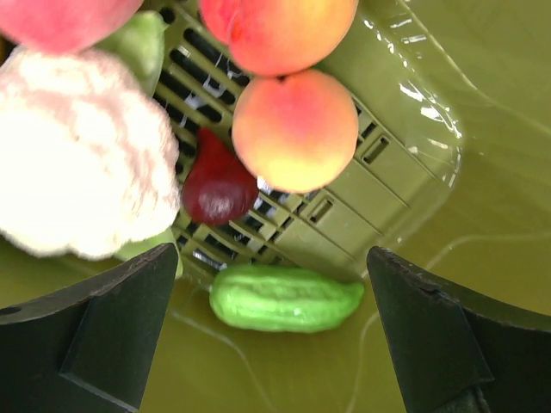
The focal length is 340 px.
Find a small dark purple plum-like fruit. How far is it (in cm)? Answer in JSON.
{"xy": [217, 184], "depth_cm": 20.9}
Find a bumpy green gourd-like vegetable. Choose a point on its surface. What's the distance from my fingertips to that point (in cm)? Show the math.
Where the fingertips would meet: pixel (272, 253), depth ≈ 14.9 cm
Bumpy green gourd-like vegetable: pixel (284, 298), depth ≈ 25.4 cm
Ahead = object depth - fingertip depth = 25.4 - 14.9 = 10.5 cm
Right of the fingertips ≈ 0.8 cm
Down from the fingertips ≈ 4.8 cm
Distance = √(ahead² + right² + down²) = √(10.5² + 0.8² + 4.8²) = 11.6 cm
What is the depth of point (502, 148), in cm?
23.5
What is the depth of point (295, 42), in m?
0.164
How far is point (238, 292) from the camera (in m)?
0.244
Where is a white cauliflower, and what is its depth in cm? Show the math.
Position in the image: (82, 184)
Edges: (89, 50), (89, 259)
Apparent size = 259 - 50 = 209 px
Actual size ≈ 11.0 cm
Depth = focal length × actual size / apparent size = 340 × 11.0 / 209 = 17.9 cm
